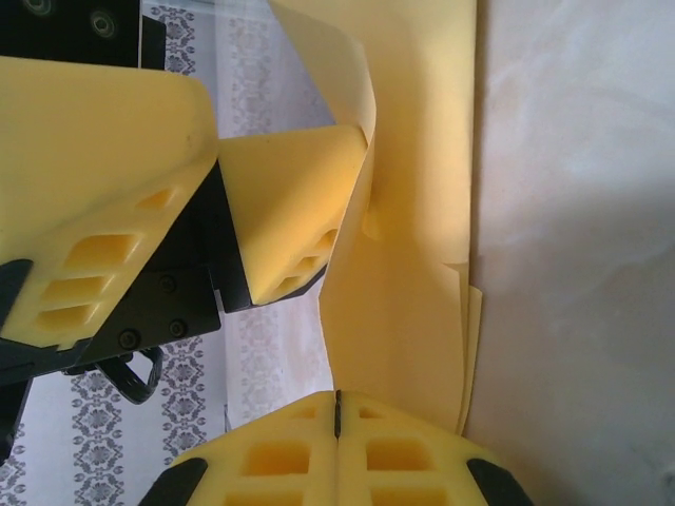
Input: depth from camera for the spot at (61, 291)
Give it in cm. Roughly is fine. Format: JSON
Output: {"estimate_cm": 8}
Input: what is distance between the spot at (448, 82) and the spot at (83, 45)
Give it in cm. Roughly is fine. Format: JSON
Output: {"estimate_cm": 12}
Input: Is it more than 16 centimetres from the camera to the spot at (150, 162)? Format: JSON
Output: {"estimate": false}
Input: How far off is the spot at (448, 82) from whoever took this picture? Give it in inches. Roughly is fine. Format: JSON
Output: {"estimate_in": 3}
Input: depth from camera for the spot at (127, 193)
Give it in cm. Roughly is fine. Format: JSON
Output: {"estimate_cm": 6}
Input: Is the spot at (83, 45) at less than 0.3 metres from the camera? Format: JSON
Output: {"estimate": true}
